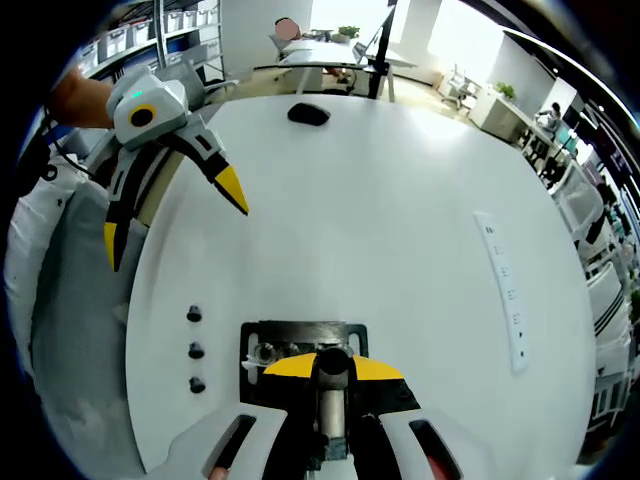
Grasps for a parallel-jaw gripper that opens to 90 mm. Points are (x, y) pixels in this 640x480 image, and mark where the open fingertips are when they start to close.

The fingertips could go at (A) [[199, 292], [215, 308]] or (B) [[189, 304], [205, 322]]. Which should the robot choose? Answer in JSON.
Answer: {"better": "B", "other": "misses"}

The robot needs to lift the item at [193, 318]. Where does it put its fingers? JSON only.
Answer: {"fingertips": [[178, 310], [217, 318]]}

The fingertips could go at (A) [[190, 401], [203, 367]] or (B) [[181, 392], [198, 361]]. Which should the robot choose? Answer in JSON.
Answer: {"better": "A", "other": "slips"}

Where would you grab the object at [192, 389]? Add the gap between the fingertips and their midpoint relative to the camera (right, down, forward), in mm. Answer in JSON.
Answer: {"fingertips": [[191, 367], [203, 401]], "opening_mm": 42, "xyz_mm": [-150, 145, 172]}

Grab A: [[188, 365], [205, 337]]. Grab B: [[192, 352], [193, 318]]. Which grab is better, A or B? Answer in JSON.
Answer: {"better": "A", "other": "finger_hits_object"}

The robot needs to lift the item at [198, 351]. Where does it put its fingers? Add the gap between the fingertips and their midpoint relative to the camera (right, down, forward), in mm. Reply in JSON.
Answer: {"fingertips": [[196, 333], [197, 368]], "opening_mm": 41, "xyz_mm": [-151, 108, 189]}

